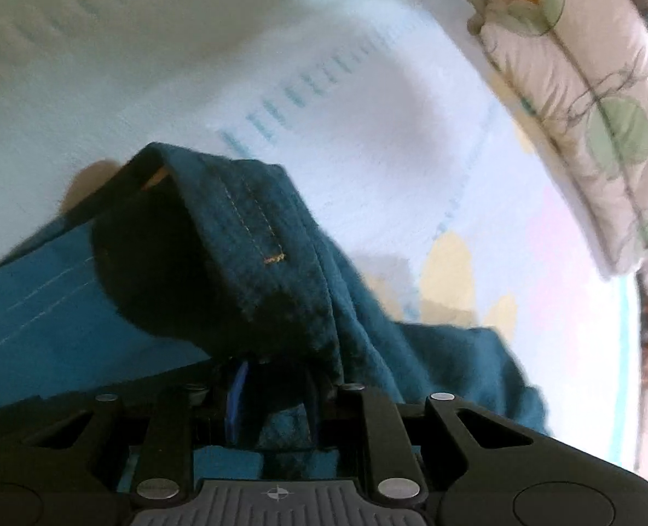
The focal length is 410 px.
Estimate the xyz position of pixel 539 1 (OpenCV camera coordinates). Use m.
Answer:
(0.402, -0.466, 0.542)

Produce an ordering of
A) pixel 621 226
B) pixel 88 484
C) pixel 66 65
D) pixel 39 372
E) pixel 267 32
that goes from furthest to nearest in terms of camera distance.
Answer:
pixel 621 226 → pixel 267 32 → pixel 66 65 → pixel 39 372 → pixel 88 484

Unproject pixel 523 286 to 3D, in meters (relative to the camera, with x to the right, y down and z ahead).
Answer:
(0.220, 0.024, 0.408)

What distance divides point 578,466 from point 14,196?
21.9cm

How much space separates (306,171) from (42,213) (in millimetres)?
161

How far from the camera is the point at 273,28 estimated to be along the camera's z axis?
287 millimetres

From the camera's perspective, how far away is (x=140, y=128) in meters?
0.194

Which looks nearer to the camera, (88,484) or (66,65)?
(88,484)

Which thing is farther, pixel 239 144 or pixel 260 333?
pixel 239 144

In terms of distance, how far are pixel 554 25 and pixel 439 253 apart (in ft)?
1.807

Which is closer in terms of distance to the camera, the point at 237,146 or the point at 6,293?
the point at 6,293

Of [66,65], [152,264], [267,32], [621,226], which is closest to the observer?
[152,264]

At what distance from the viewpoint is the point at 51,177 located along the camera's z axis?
0.157 meters

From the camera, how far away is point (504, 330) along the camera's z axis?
1.169 ft

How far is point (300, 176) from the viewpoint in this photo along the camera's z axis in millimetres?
253

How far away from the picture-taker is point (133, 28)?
20.7cm

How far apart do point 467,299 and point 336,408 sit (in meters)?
0.259

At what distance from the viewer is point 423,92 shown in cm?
40.0

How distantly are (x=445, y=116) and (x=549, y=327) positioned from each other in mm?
272

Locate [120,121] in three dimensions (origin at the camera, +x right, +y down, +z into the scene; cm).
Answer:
(-10.6, -7.7, 18.7)

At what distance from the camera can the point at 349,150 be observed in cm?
29.1

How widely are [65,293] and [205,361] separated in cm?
5.7

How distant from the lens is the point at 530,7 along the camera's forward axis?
0.592m
